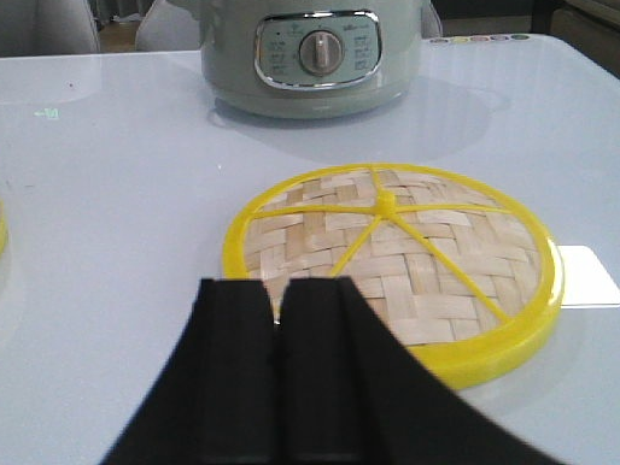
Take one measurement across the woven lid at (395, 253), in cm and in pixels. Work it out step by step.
Real size ≈ 21.3 cm
Edge pixels: (261, 195), (553, 322)
Size in the image = sqrt((553 - 261)^2 + (322 - 195)^2) = 318 px
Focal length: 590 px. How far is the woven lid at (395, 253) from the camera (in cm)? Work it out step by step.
Distance = focal length * real size / size in the image = 590 * 21.3 / 318 = 39.5 cm
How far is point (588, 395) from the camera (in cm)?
30.5
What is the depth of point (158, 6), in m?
0.94
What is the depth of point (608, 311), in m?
0.36
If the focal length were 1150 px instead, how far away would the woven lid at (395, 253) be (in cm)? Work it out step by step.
Distance = focal length * real size / size in the image = 1150 * 21.3 / 318 = 77.0 cm
